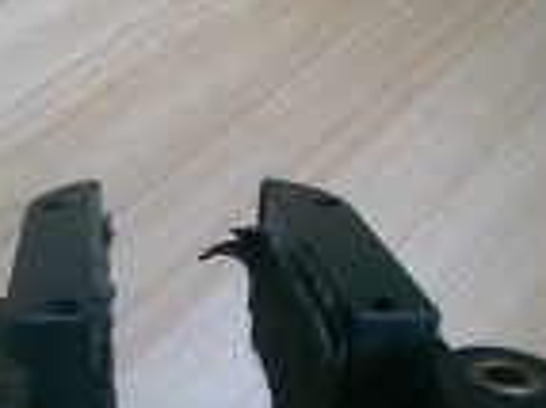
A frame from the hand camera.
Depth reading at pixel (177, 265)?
Around 7.7 inches
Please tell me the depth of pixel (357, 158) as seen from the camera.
Around 9.1 inches
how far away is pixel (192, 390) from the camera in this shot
Around 7.4 inches
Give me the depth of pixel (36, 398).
Around 3.1 inches
